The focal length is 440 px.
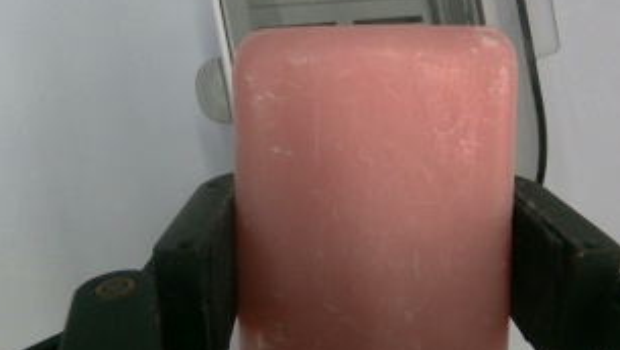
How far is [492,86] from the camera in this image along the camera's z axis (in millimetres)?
71

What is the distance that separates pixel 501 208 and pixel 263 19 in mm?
126

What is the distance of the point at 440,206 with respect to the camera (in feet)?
0.236

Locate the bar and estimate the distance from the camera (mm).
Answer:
[373,235], 73 mm

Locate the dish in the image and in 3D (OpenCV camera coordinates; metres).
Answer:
[511,21], at (0.081, -0.062, 0.174)

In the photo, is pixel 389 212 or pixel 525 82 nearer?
pixel 389 212

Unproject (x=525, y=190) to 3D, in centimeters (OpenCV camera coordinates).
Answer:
(4.2, 0.3, 8.4)

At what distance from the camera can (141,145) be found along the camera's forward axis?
0.175 meters

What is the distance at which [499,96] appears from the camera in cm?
7.1

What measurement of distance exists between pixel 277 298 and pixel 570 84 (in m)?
0.163

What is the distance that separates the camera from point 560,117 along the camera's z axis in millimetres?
178

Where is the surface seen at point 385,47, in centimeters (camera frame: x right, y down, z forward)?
(1.2, -2.0, 7.1)

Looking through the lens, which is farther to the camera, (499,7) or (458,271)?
(499,7)

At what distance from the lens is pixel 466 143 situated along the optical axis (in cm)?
7.1

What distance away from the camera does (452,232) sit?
0.238 feet

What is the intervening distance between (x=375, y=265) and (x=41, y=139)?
0.510 feet

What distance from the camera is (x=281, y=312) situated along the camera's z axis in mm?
76

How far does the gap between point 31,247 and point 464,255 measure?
0.168 metres

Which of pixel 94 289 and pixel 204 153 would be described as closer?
pixel 94 289
